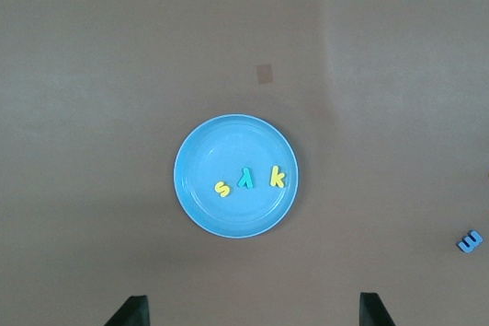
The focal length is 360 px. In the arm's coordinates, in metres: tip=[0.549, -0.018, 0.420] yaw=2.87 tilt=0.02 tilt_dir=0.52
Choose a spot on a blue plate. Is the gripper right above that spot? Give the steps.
Blue plate: pixel (230, 144)
Going straight down, the gripper lands at: (276, 177)
Error right in the image ≈ -0.074 m
Error up in the image ≈ 0.055 m
Image right, in the arm's axes = (cos(yaw), sin(yaw)) = (cos(2.87), sin(2.87)) = (-0.963, 0.268)
Image up, in the arm's axes = (-sin(yaw), cos(yaw)) = (-0.268, -0.963)
Move = error right × image right + error up × image up = -0.074 × (-0.963, 0.268) + 0.055 × (-0.268, -0.963) = (0.057, -0.073) m
New position = tip + move = (0.549, -0.018) + (0.057, -0.073) = (0.606, -0.091) m
Length of the move = √(0.057² + (-0.073)²) = 0.093 m
Lined up (within 0.02 m)? 0.093 ≥ 0.02, so no
